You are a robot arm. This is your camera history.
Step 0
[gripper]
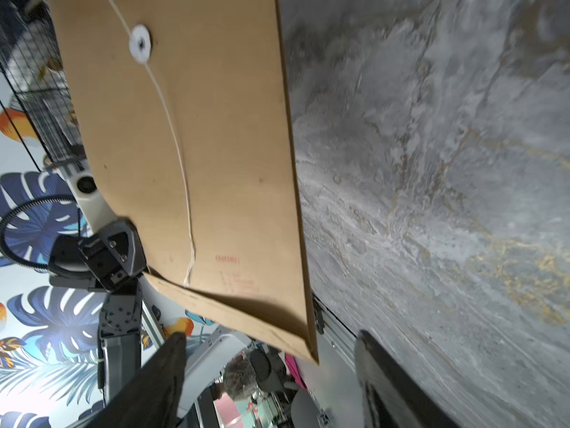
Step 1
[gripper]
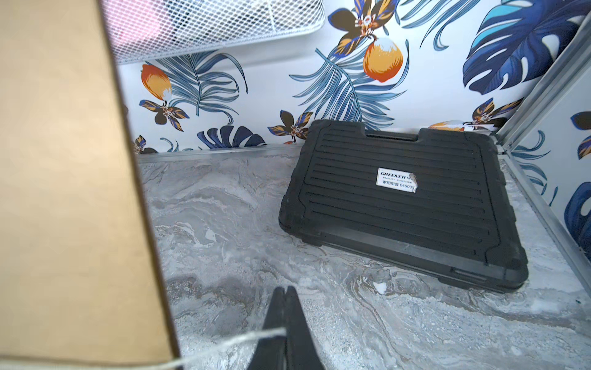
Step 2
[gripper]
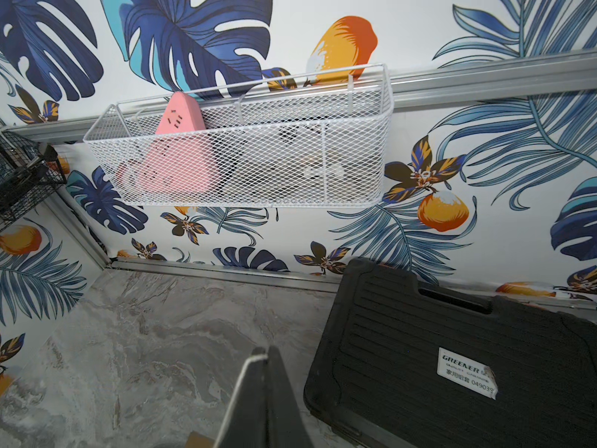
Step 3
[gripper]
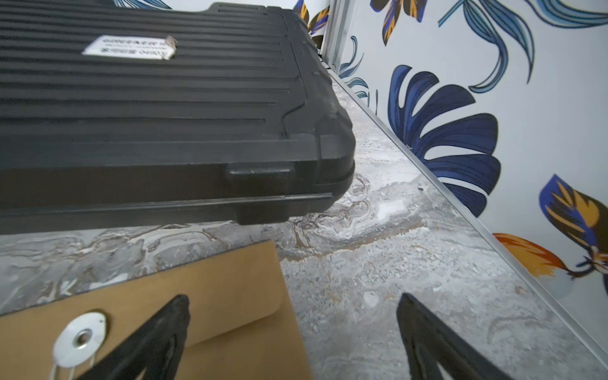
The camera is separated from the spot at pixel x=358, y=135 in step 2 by 10.0 in.
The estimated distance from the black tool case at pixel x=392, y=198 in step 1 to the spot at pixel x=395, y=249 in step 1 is 3.5 in.
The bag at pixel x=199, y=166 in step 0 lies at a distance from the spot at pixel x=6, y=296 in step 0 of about 30.2 in.
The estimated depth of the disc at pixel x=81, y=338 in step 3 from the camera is 4.9 in.
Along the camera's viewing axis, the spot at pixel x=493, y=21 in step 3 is 8.0 in out.
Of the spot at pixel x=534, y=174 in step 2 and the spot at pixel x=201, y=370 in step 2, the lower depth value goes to the spot at pixel x=534, y=174 in step 2.
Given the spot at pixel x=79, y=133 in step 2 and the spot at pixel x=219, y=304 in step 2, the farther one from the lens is the spot at pixel x=219, y=304 in step 2.
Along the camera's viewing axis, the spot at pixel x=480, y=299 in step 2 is 19.0 in out.
